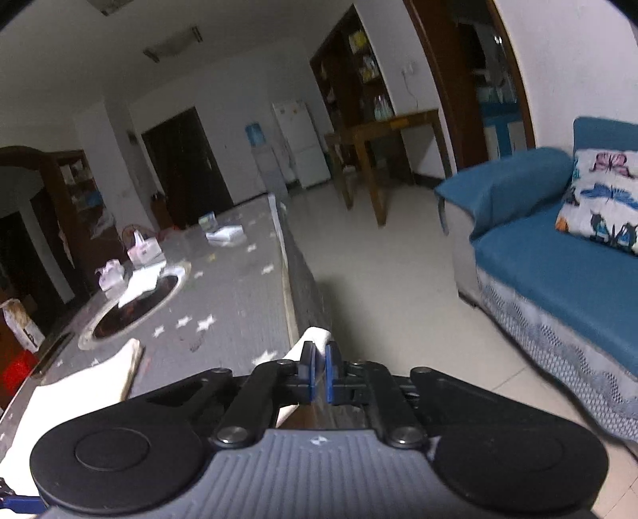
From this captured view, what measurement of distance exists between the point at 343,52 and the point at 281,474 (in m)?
4.175

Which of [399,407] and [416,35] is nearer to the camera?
[399,407]

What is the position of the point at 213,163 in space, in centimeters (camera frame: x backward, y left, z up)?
(-432.6, 170.1, 182.8)

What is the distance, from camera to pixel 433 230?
1649 millimetres

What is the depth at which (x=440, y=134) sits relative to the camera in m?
2.019

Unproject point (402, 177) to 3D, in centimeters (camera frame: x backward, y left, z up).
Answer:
(-286.3, -86.8, 102.8)

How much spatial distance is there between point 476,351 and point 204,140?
4727 mm

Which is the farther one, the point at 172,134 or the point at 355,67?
the point at 172,134

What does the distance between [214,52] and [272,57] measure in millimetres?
966

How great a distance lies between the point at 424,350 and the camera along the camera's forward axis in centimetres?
96.1

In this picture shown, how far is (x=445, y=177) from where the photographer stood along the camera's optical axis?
7.430 feet

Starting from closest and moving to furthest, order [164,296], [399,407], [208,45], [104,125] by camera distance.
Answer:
[399,407]
[164,296]
[104,125]
[208,45]

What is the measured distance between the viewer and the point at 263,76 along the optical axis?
3.884 m

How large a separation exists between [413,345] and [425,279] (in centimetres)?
40.5

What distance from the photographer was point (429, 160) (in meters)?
2.389

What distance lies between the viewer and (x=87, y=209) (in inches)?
118.09

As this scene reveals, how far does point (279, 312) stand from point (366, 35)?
305.2cm

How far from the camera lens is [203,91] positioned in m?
3.787

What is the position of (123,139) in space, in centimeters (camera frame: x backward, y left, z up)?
(-335.2, 290.8, 202.9)

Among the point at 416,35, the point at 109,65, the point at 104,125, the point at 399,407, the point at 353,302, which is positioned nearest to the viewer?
the point at 399,407

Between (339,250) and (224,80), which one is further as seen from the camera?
(224,80)

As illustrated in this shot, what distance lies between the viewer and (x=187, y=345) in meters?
0.255

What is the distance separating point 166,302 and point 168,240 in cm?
39.8
